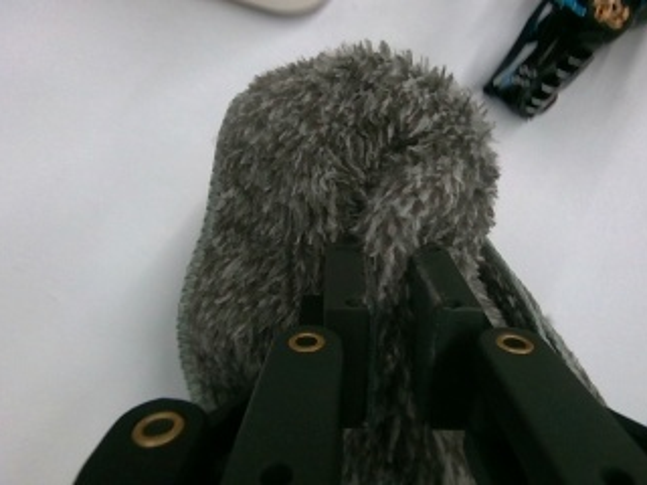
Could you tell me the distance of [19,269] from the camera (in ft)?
0.665

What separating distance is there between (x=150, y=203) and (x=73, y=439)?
4.16 inches

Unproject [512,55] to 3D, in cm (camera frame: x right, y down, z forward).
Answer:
(10.1, -10.0, 22.9)

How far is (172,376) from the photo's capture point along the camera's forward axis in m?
0.186

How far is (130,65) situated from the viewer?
24.6 cm

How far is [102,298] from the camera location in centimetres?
19.8

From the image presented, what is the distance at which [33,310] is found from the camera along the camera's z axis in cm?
19.6

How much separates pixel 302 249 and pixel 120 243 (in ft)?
0.461

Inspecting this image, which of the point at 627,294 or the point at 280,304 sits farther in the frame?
the point at 627,294

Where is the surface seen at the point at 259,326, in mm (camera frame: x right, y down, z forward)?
(-14, 19, 99)

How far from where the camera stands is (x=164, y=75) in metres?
0.244

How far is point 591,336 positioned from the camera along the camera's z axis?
0.642ft

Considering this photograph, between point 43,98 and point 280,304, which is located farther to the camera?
point 43,98

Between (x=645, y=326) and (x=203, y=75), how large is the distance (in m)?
0.259

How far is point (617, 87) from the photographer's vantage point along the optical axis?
249 mm

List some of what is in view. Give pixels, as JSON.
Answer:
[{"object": "fleece", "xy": [360, 172]}]

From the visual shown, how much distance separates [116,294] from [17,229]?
59 mm

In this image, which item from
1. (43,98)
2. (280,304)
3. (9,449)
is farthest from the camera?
(43,98)
